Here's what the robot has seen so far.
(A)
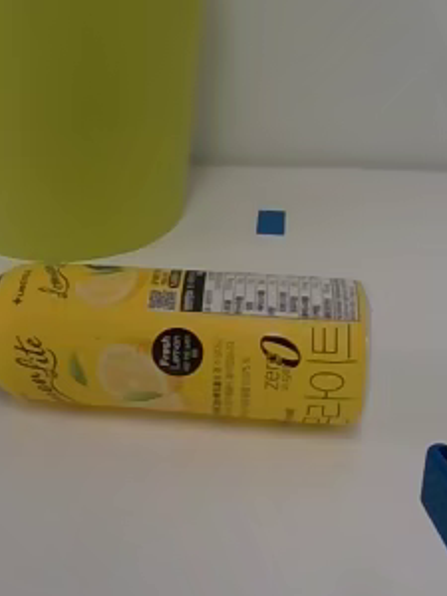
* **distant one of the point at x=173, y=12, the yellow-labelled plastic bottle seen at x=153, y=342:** the point at x=173, y=12
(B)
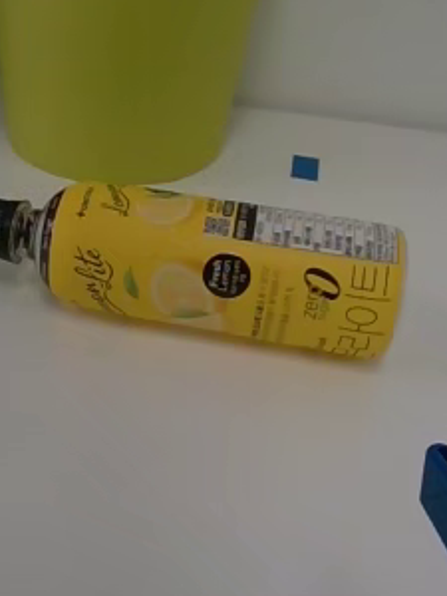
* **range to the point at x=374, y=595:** 11.2 inches
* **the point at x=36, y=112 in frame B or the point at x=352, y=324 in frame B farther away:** the point at x=36, y=112 in frame B
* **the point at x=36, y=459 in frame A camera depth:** 13.1 inches
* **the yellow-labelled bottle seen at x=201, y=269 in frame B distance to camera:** 13.9 inches
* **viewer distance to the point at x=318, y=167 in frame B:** 22.2 inches
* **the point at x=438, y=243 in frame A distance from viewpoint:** 20.5 inches
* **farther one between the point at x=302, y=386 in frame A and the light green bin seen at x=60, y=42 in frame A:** the light green bin seen at x=60, y=42 in frame A
